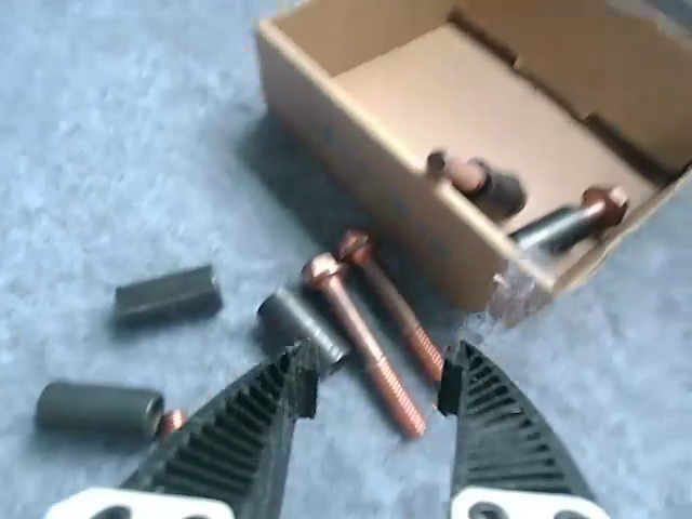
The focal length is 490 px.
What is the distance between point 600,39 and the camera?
0.23 m

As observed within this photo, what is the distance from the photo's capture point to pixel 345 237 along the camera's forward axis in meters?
0.19

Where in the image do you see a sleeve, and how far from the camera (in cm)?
(297, 318), 17.0 cm

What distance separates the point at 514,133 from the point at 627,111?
0.05 meters

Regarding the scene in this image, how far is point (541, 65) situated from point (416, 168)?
13.7 cm

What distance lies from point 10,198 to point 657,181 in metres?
0.29

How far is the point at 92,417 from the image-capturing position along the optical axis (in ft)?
0.49

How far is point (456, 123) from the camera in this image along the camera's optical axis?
0.24m

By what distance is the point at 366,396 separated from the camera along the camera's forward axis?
17.5 centimetres

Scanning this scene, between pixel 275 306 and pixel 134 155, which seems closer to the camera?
pixel 275 306

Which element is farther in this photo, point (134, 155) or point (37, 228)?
point (134, 155)

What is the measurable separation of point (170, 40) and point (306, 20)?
0.09 m

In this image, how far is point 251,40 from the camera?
25.9 centimetres

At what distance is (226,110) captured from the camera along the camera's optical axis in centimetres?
23.3

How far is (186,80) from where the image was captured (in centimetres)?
24.0

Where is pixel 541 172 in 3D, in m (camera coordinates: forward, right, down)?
(0.231, 0.086, -0.041)

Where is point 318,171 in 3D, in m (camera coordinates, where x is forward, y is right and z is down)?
(0.221, -0.018, -0.040)

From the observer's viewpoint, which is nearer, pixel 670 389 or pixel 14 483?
pixel 14 483
